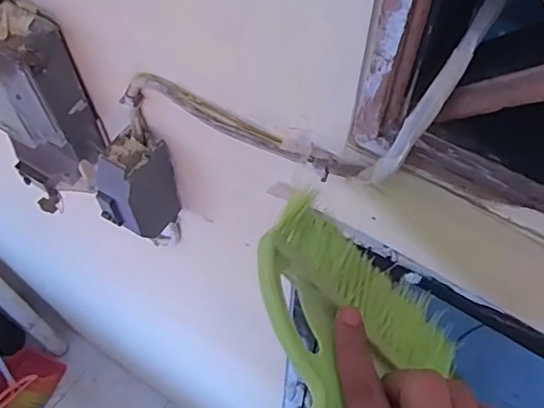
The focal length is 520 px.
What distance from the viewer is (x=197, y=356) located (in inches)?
94.94

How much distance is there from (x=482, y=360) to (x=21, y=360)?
2.196m

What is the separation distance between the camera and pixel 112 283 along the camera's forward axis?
237.8 cm

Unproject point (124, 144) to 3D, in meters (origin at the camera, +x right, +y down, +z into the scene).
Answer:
(-0.140, -0.055, 0.494)

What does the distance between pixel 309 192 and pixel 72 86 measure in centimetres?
27.2

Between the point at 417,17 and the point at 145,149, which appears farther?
the point at 145,149

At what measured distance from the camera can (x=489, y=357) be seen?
243.3cm

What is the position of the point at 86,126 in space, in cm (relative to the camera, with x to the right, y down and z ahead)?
(-19.0, -7.7, 53.7)

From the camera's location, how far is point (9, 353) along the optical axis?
8.269ft

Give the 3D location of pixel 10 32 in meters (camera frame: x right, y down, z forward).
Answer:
(-0.215, -0.139, 0.434)

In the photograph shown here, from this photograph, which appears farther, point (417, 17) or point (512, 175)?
point (512, 175)

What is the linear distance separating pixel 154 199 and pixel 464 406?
0.364m

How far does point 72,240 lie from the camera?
2.259 metres

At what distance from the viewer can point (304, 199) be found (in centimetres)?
35.1

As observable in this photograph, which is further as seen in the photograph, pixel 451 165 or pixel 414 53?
pixel 451 165

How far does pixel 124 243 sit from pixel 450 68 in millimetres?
2173

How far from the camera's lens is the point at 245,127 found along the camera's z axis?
0.404 m

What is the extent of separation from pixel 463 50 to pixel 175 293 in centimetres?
224.6

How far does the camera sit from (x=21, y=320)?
240.9 cm

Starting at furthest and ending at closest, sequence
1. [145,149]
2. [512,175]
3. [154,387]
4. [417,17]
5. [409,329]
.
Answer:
[154,387] > [145,149] > [409,329] > [512,175] > [417,17]

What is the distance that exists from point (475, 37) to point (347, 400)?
199 millimetres

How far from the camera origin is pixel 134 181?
0.495 meters

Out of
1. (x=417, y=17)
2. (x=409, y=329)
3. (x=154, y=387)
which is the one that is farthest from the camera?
(x=154, y=387)
